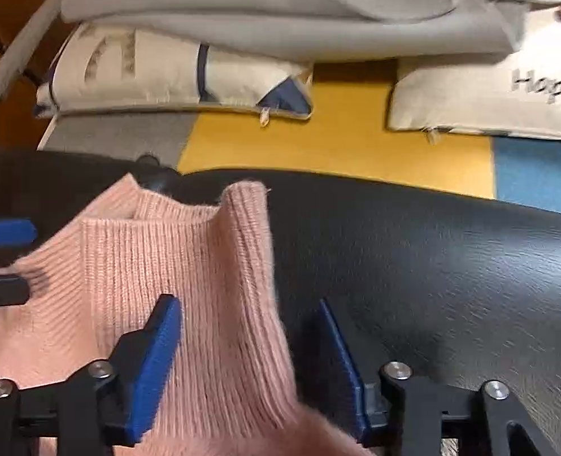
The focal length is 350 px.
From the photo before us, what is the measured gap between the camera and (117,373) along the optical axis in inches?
2.85

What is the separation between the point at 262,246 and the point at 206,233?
3.0 cm

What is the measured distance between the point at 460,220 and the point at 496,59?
0.25 metres

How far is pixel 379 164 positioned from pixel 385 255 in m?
0.25

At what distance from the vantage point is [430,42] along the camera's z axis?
0.27m

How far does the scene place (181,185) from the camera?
19.2 centimetres

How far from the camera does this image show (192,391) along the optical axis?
0.12 meters

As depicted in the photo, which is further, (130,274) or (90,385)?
(130,274)

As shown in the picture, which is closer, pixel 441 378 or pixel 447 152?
pixel 441 378

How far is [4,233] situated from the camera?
0.17 metres

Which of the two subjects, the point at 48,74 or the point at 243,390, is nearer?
the point at 243,390

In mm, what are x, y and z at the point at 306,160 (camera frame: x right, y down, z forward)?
(30, -75, 388)

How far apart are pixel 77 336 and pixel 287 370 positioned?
108mm

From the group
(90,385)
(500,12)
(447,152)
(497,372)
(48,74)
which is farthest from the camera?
(48,74)

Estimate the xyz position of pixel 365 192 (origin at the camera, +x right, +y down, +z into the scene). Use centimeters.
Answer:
(3.9, -1.6, 15.4)

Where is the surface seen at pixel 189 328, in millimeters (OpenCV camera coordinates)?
(-34, 39, 126)

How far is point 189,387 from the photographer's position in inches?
4.71

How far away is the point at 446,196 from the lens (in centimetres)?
14.6

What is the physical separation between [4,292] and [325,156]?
33.4cm

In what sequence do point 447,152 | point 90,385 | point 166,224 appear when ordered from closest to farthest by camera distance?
point 90,385 < point 166,224 < point 447,152

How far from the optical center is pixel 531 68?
0.822 feet

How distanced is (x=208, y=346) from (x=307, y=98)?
31.4 cm

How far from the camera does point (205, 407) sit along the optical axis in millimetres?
115
